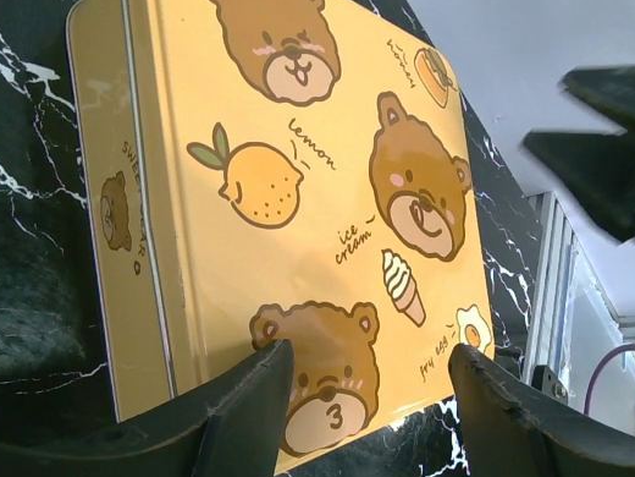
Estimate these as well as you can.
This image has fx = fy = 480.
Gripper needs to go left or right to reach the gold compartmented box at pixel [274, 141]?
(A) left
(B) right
(A) left
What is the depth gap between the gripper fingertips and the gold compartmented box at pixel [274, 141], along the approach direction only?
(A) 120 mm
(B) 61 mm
(B) 61 mm
